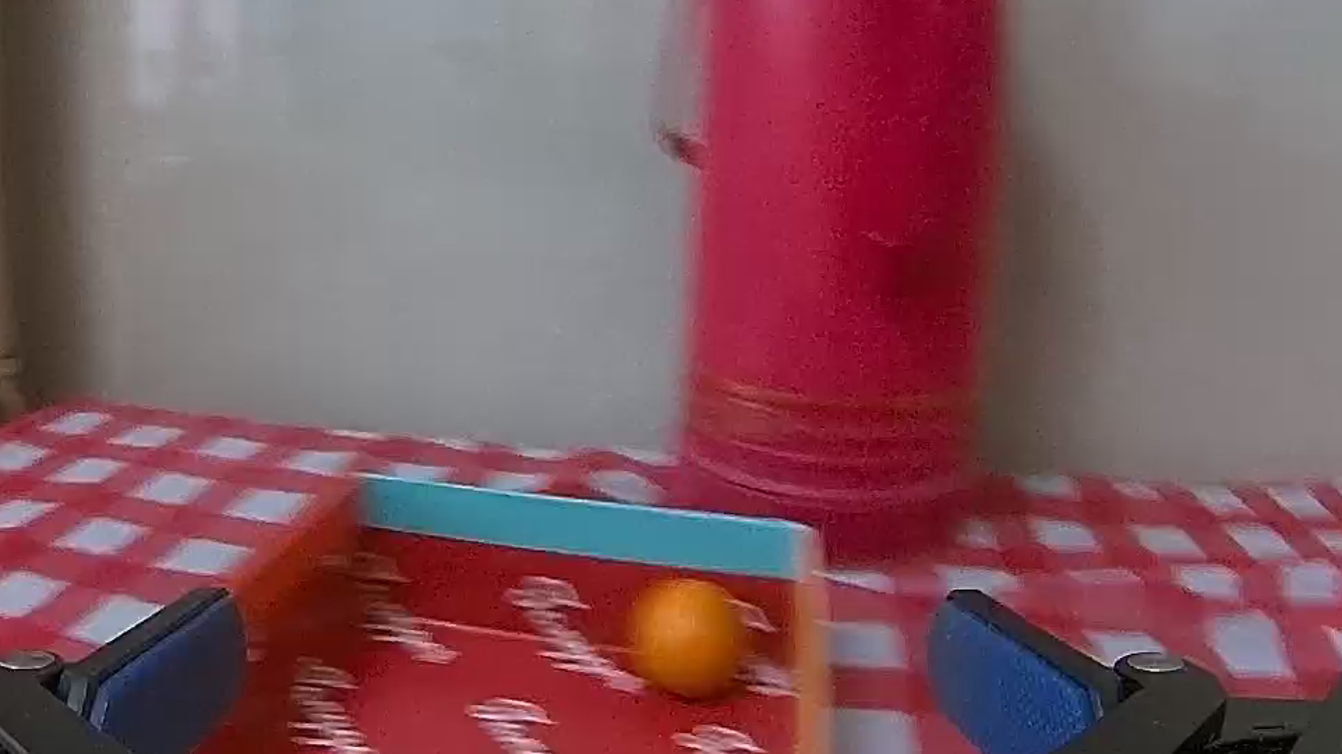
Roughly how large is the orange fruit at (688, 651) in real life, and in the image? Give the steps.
True size ≈ 4.0 cm
Edges: (688, 579), (688, 697)
Size in the image = 697 - 579 = 118 px
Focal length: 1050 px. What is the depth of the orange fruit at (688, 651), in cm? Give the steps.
Distance from the camera = focal length × true size / size in the image = 1050 × 4.0 / 118 = 35.6 cm
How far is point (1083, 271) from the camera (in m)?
0.549
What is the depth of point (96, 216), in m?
0.654
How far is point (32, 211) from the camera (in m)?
0.663
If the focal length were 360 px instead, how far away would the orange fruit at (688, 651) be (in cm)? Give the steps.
Distance from the camera = focal length × true size / size in the image = 360 × 4.0 / 118 = 12.2 cm
